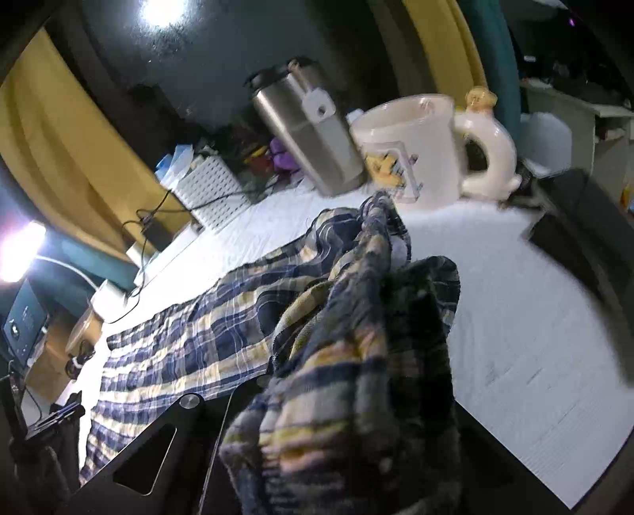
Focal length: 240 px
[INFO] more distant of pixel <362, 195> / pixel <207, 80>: Pixel <207, 80>.
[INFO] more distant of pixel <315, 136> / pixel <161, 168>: Pixel <161, 168>.
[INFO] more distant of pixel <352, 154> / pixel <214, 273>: Pixel <214, 273>.
